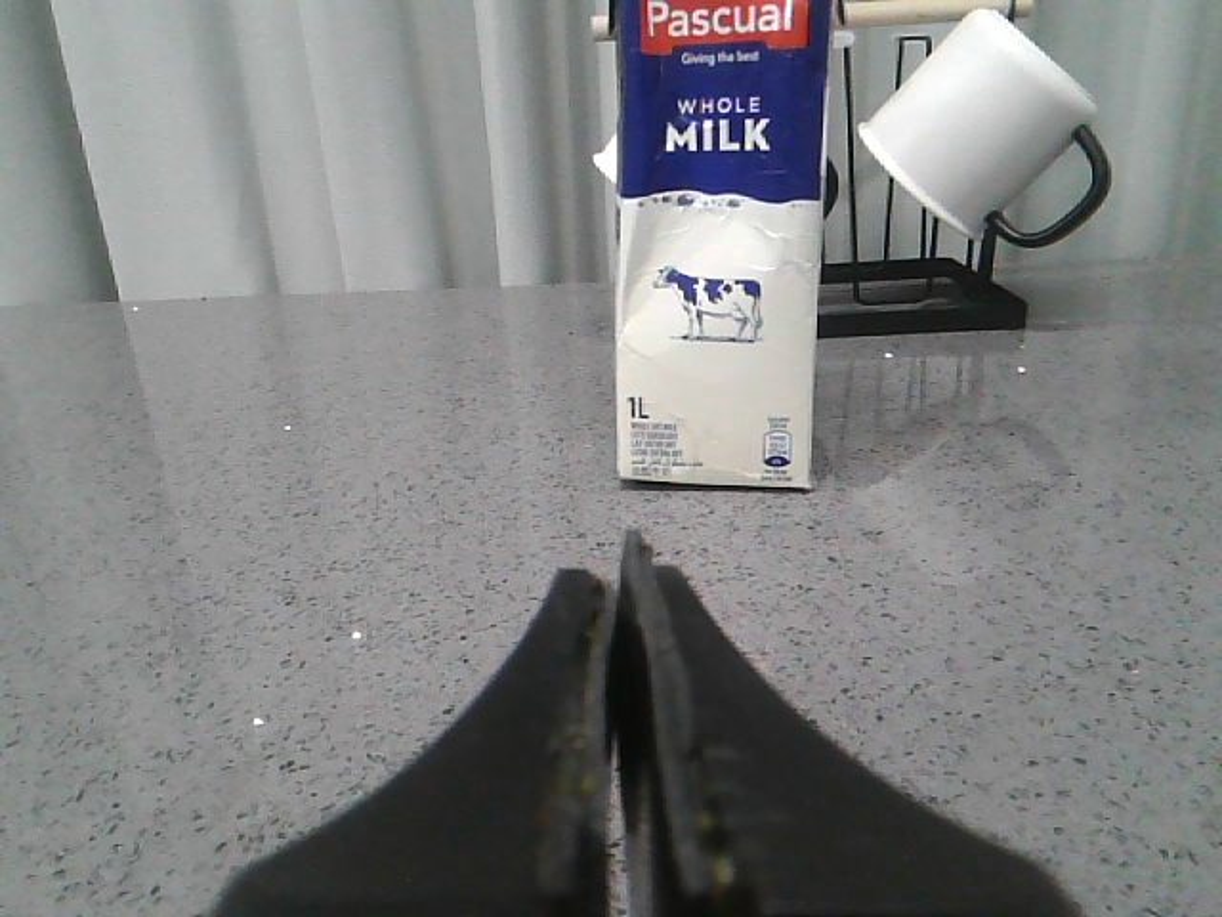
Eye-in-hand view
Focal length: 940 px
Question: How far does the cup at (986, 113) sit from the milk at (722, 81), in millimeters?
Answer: Close to 226 millimeters.

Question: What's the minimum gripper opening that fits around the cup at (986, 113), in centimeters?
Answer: 11.6 centimeters wide.

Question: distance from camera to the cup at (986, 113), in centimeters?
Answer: 47.6 centimeters, roughly.

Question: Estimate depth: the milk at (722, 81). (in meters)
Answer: The depth is 0.313 meters.

